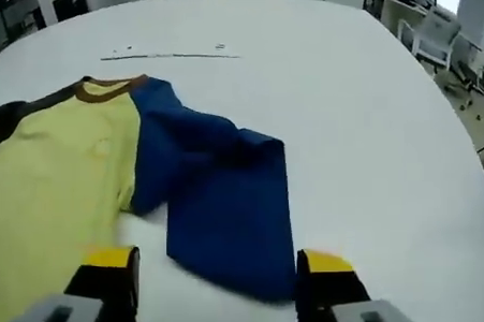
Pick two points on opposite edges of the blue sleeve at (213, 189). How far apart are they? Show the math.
Physical size: about 13.0 cm
Edges: (135, 190), (286, 189)
Size in pixels = sqrt((286 - 135)^2 + (190 - 189)^2) = 151 px
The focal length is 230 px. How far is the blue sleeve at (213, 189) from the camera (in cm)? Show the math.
Depth = focal length * physical size / size in pixels = 230 * 13.0 / 151 = 19.8 cm
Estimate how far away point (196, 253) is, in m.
0.152
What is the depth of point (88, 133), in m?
0.255
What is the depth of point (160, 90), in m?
0.291
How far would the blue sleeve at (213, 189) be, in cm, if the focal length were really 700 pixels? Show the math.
Depth = focal length * physical size / size in pixels = 700 * 13.0 / 151 = 60.3 cm
